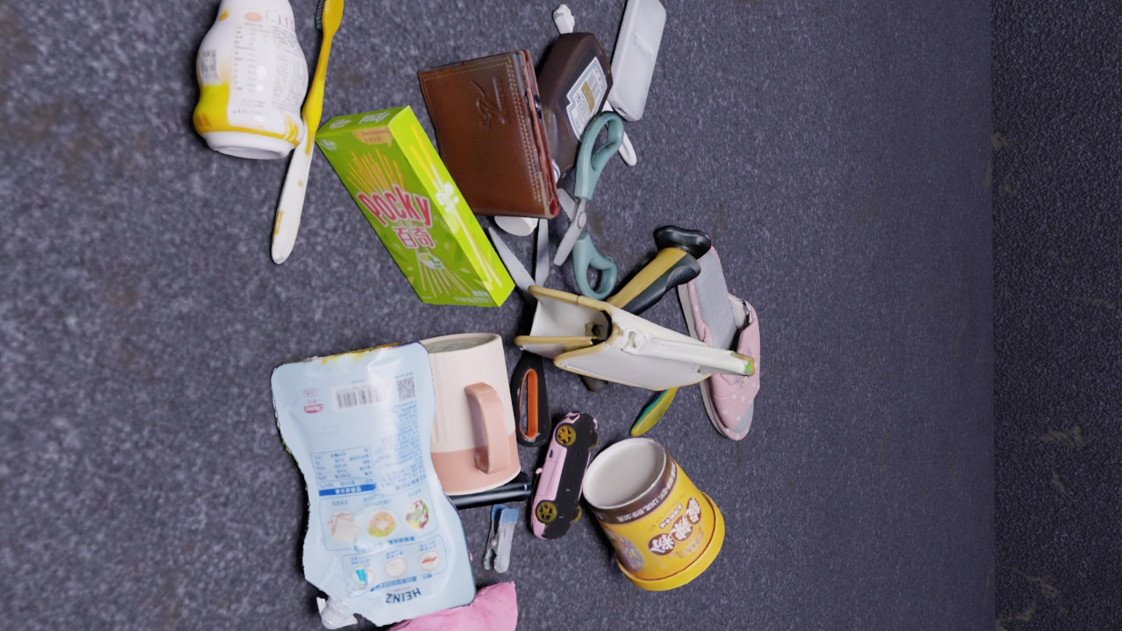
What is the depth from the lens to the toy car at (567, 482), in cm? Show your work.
Opposite edges: (578, 412), (546, 538)
True size across the line of sight: about 12.2 cm
Size in the image = sqrt((578 - 546)^2 + (538 - 412)^2) = 130 px
Focal length: about 800 px
Depth = focal length * true size / size in the image = 800 * 12.2 / 130 = 75.1 cm
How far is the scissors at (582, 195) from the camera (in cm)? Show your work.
Opposite edges: (601, 112), (590, 297)
True size across the line of sight: about 17.4 cm
Size in the image = sqrt((601 - 590)^2 + (297 - 112)^2) = 185 px
Depth = focal length * true size / size in the image = 800 * 17.4 / 185 = 75.2 cm
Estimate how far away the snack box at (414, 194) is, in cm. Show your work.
Opposite edges: (356, 113), (475, 306)
True size across the line of sight: about 16.1 cm
Size in the image = sqrt((475 - 356)^2 + (306 - 113)^2) = 227 px
Depth = focal length * true size / size in the image = 800 * 16.1 / 227 = 56.7 cm
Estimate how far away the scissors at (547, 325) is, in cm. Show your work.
Opposite edges: (492, 226), (526, 445)
True size across the line of sight: about 20.4 cm
Size in the image = sqrt((526 - 492)^2 + (445 - 226)^2) = 222 px
Depth = focal length * true size / size in the image = 800 * 20.4 / 222 = 73.5 cm
